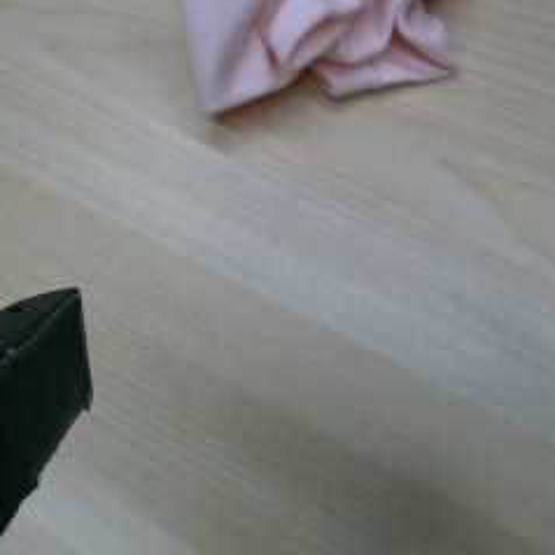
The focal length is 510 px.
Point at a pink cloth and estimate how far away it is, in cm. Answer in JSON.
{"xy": [320, 40], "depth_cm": 16.7}
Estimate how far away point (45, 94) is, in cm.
18.7
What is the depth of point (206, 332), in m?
0.146
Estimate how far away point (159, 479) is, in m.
0.131
